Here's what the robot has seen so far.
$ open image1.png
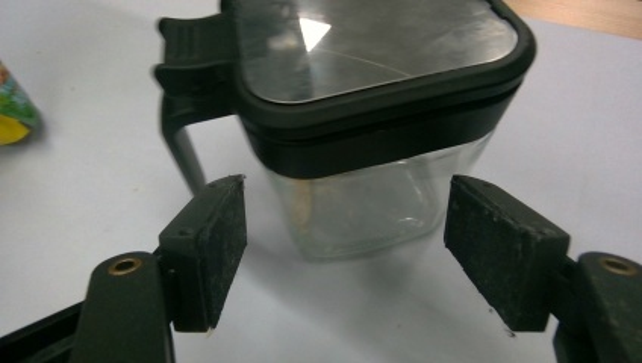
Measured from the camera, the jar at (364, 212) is 15 centimeters away.
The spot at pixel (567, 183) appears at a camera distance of 15 centimeters.
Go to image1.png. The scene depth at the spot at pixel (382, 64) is 7 centimeters.
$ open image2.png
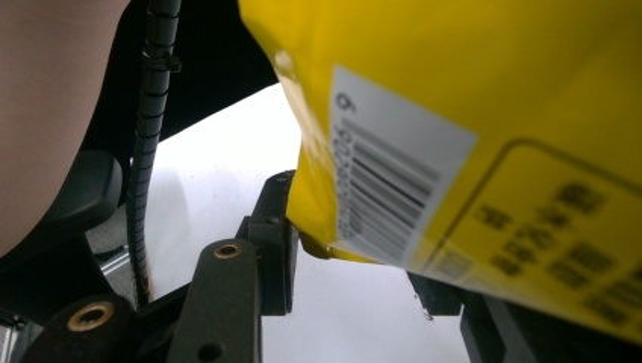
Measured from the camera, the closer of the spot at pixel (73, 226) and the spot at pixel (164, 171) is the spot at pixel (73, 226).
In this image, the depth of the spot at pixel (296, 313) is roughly 21 centimeters.
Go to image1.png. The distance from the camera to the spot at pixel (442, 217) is 15 centimeters.
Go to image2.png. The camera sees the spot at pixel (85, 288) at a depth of 30 centimeters.
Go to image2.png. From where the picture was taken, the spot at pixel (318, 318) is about 20 centimeters away.
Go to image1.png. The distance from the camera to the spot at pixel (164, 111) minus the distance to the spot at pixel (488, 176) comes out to -7 centimeters.
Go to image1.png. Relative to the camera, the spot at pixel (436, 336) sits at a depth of 12 centimeters.
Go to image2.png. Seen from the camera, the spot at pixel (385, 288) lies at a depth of 21 centimeters.
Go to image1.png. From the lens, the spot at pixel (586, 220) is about 14 centimeters away.
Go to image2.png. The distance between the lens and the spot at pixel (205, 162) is 33 centimeters.
